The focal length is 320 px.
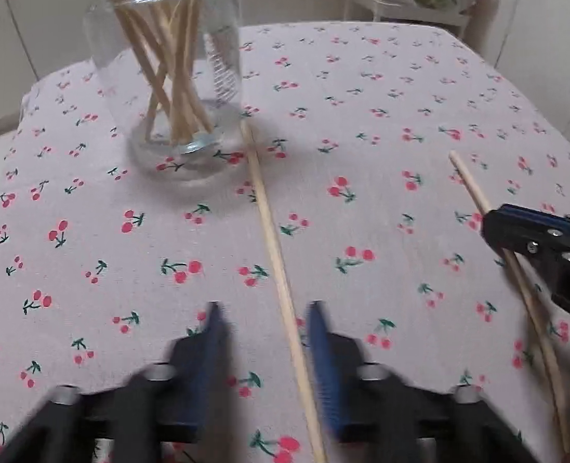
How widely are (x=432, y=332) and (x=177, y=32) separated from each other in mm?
191

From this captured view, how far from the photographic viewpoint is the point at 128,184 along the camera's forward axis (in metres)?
0.177

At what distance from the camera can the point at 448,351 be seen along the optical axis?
0.438ft

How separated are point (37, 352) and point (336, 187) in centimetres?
18.3

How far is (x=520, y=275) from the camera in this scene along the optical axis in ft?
0.499

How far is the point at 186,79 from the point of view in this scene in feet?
0.493

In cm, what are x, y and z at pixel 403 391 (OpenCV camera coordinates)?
(3.2, 4.2, 7.3)

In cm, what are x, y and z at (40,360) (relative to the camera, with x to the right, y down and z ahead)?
(-11.4, 6.2, 10.9)

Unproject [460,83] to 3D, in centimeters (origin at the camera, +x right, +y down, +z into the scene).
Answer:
(17.9, -14.7, 26.3)

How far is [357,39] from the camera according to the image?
300 mm

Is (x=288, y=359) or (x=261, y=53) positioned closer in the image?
(x=288, y=359)

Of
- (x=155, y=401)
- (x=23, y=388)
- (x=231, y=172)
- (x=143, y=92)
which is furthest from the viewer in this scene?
(x=231, y=172)

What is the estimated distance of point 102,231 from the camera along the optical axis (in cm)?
15.7

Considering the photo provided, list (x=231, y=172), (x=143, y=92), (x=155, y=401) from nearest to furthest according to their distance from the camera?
(x=155, y=401) < (x=143, y=92) < (x=231, y=172)

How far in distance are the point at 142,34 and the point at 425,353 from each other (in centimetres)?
20.4

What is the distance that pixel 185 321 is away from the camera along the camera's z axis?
0.133 metres

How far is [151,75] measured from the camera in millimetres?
142

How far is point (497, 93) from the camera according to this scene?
0.853 feet

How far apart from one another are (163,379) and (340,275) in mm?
100

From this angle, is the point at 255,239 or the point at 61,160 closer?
the point at 255,239

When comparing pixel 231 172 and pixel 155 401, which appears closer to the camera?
pixel 155 401

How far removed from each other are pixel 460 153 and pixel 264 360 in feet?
0.636

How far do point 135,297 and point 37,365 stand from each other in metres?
0.063
